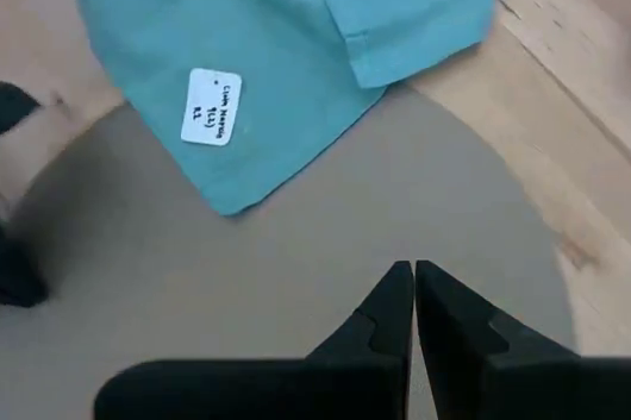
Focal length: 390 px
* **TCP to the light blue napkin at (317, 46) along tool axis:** 19 cm.
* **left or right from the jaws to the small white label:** Left.
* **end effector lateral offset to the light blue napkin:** 5 cm left.
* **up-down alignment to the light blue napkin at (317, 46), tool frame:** 7 cm up.
